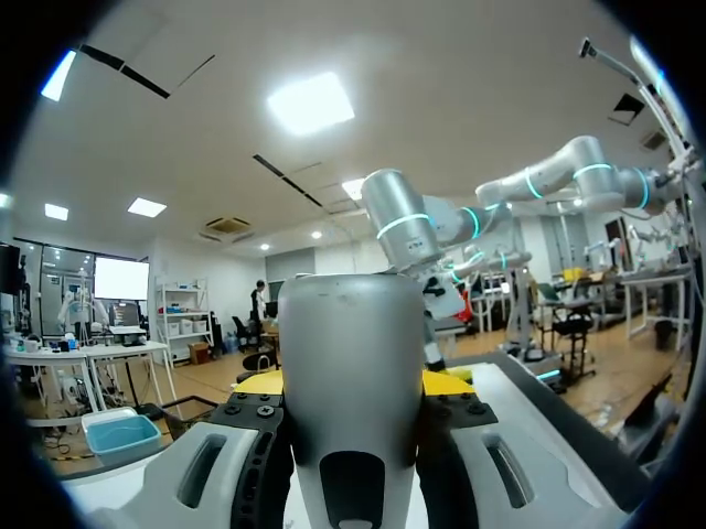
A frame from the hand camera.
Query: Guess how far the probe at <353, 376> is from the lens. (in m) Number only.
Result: 0.07
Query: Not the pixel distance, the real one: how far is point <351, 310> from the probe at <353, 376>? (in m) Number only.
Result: 0.02
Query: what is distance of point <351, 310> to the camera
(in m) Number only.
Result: 0.07
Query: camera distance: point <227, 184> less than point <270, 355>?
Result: No.
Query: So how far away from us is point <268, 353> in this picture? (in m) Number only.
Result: 1.72
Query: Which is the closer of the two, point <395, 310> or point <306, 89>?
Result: point <395, 310>
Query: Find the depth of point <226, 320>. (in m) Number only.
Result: 4.80
